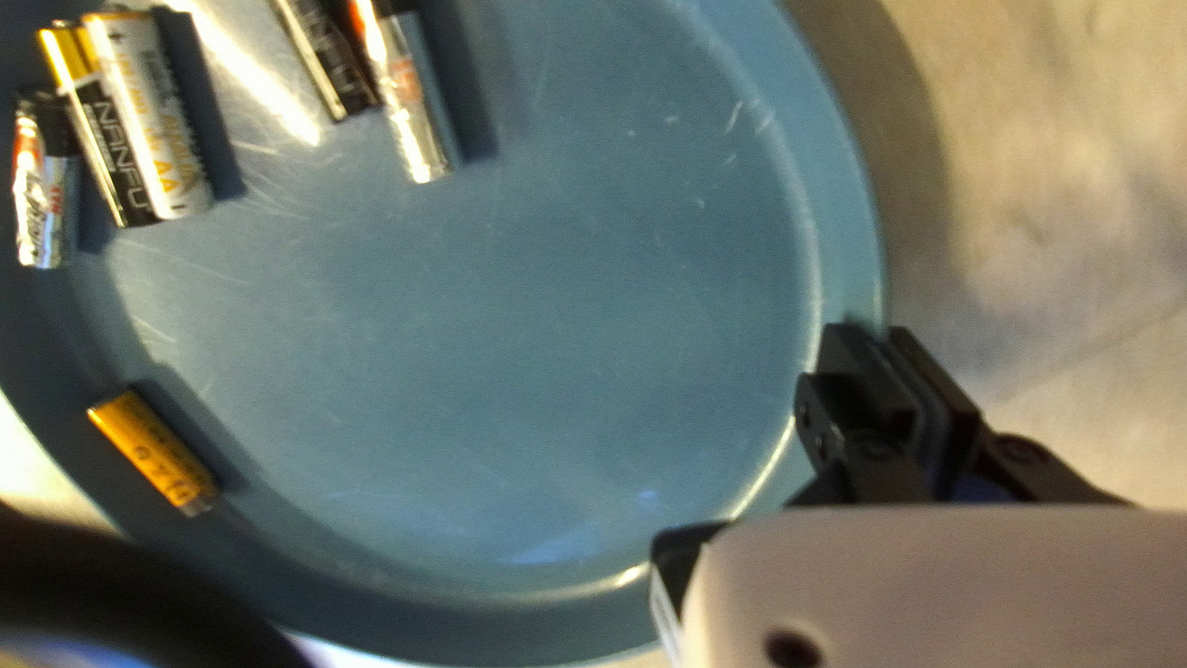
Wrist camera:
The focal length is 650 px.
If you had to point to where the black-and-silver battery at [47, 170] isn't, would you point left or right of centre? right
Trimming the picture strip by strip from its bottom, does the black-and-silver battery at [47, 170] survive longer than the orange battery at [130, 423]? yes
